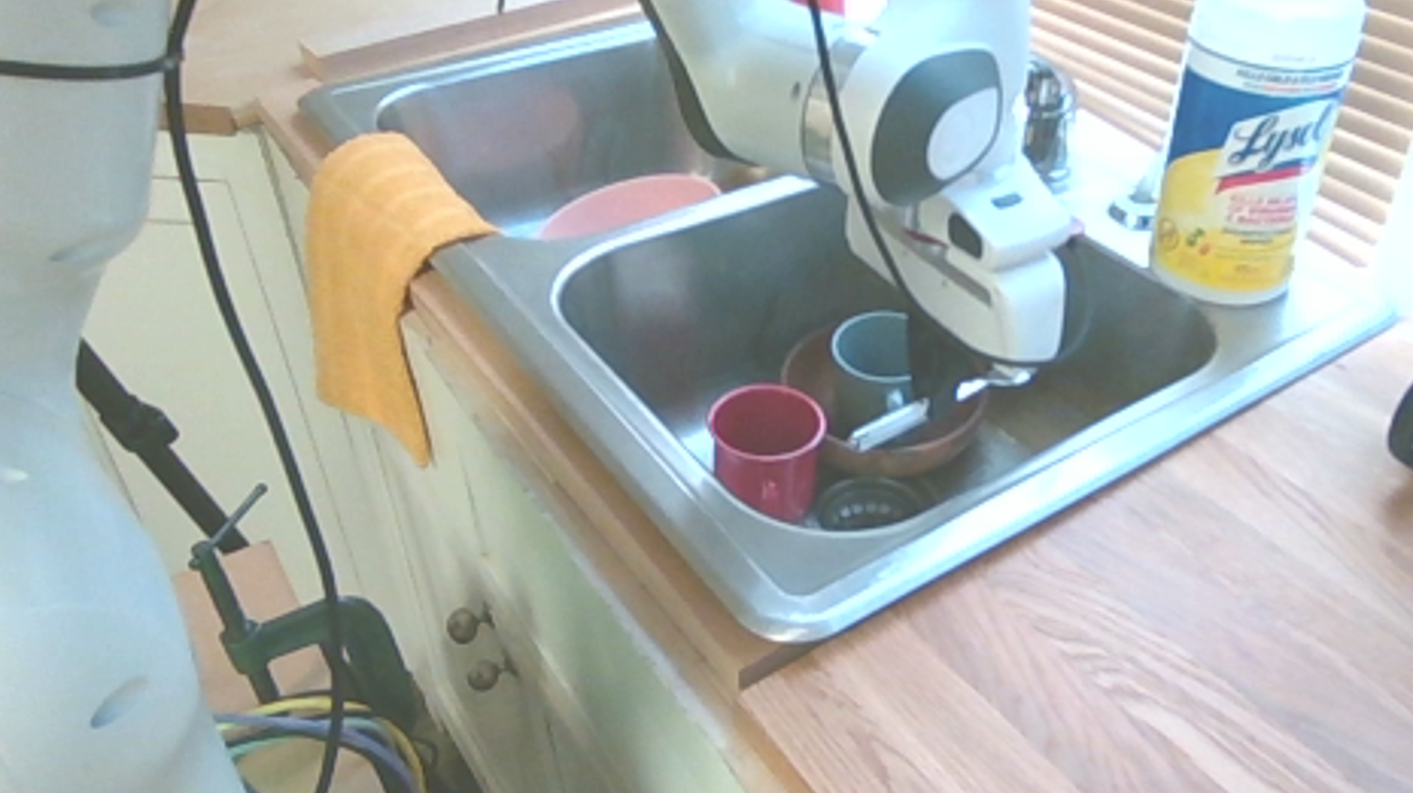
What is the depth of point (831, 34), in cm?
65.5
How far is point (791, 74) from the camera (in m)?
0.652
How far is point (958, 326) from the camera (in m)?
0.795
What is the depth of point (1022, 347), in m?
0.746
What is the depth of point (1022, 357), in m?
0.749
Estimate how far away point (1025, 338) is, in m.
0.743
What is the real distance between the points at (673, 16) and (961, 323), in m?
0.281
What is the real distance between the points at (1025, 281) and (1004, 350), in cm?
5.0
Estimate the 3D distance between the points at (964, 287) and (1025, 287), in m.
0.057
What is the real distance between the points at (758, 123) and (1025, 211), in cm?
17.7
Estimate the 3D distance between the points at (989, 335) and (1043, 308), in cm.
4.3
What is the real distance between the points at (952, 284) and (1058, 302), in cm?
7.5
